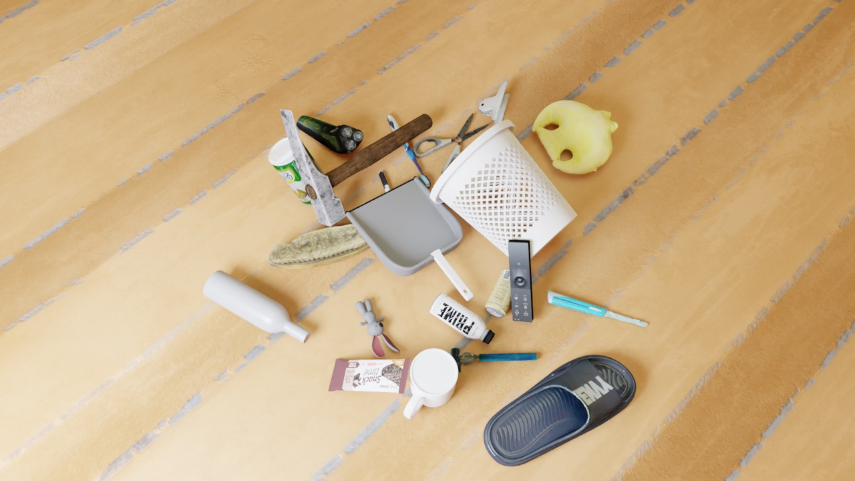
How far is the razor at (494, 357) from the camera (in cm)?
102.6
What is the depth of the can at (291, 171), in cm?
111.2
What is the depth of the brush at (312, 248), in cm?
109.8
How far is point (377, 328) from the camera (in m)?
1.026
